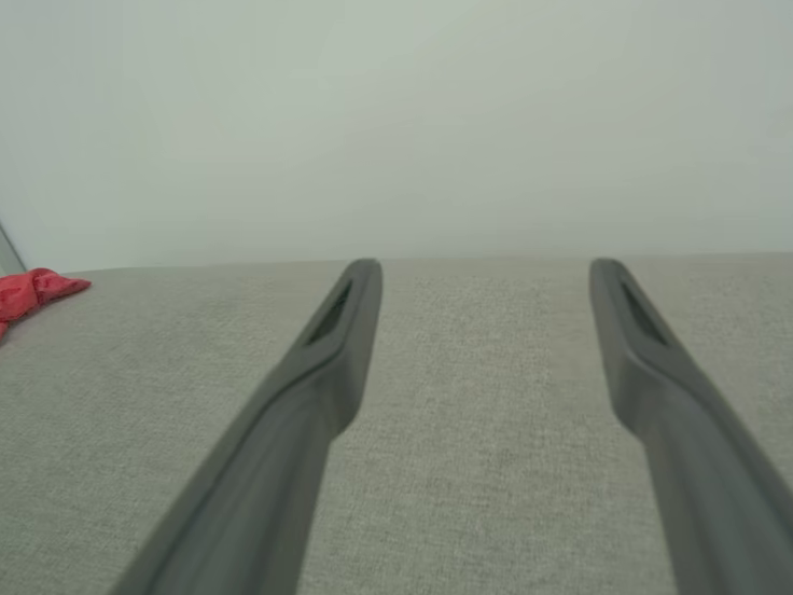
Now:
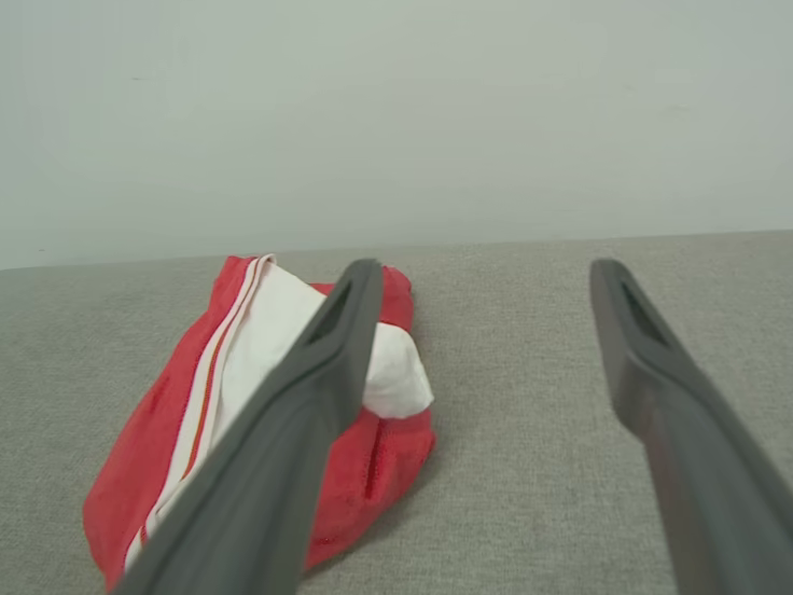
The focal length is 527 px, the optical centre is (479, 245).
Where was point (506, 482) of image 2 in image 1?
[645, 550]
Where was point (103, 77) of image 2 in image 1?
[198, 82]
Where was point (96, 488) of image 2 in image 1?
hidden
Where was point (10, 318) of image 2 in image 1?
[110, 322]
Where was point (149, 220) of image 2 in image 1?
[238, 222]
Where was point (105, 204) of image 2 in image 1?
[197, 206]
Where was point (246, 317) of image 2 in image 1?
hidden
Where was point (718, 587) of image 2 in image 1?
on the gripper
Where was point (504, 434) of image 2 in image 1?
[636, 490]
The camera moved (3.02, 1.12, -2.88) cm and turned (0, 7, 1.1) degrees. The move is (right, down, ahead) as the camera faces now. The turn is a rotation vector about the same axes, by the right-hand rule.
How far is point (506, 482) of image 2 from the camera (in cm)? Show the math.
Match in image 1: (645, 550)
Lens distortion: small
With the camera's turn undone = (645, 550) rotated by (0, -7, -1.1) degrees = (582, 538)
Shift in x = 582 - 506 = 76 px
Pixels from centre = 582 - 479 = 103 px
Depth = (focal length × move right - pixels from centre × move ahead) / shift = (527 × 3.02 - 103 × (-2.88)) / 76 = (1591.54 - (-296.64)) / 76 = 1888.18 / 76 = 24.8 cm
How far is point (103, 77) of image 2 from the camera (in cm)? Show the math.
Match in image 1: (198, 82)
Lens distortion: small
With the camera's turn undone = (198, 82) rotated by (0, -7, -1.1) degrees = (106, 76)
Shift in x = 106 - 103 = 3 px, too small to triangulate
Depth by eye ≈ 65.7 cm
